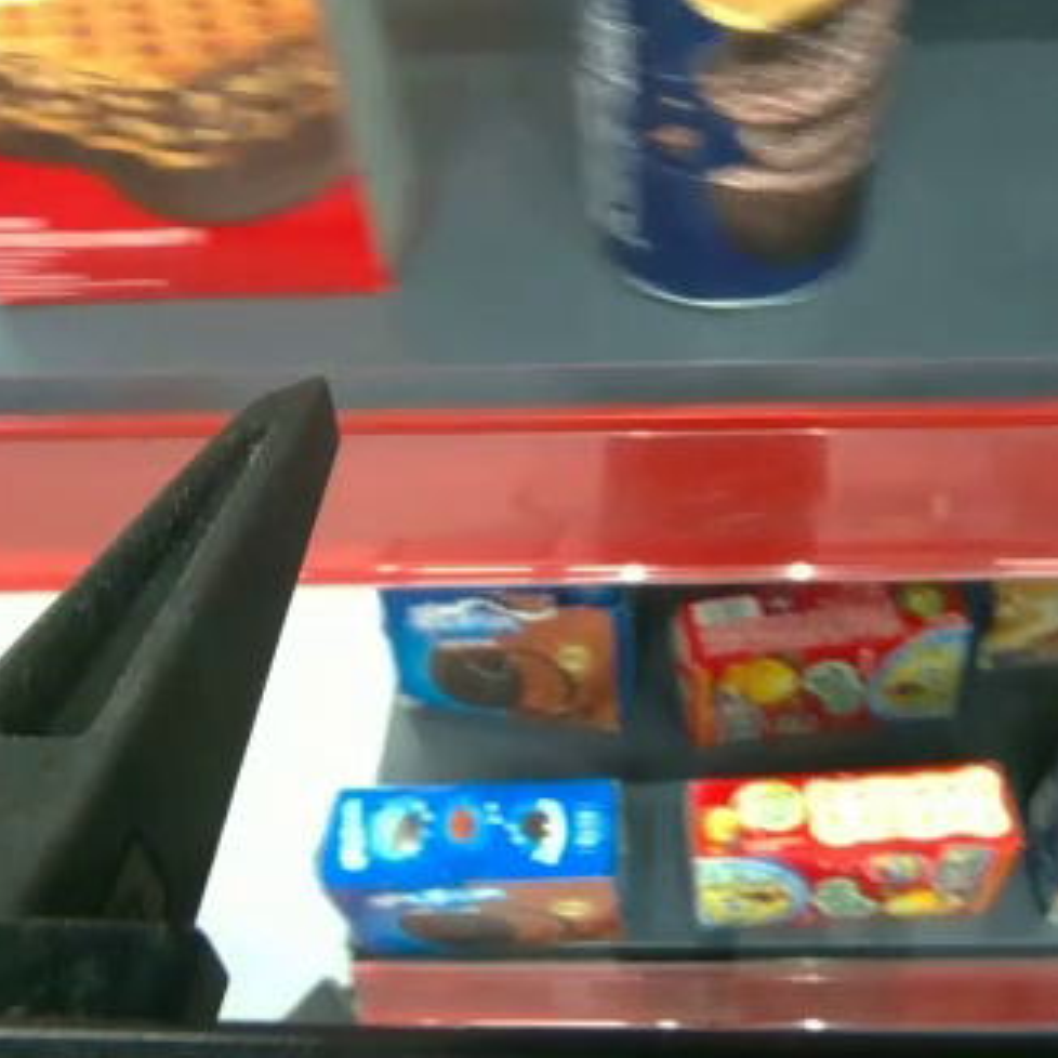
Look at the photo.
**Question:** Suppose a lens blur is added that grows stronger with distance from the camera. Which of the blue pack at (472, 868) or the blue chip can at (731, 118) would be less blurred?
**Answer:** the blue chip can

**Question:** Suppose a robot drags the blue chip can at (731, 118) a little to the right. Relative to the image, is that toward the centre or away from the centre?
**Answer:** away from the centre

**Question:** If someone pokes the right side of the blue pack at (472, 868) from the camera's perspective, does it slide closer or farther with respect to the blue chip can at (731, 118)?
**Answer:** farther

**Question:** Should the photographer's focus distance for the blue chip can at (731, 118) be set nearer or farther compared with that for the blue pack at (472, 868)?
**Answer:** nearer

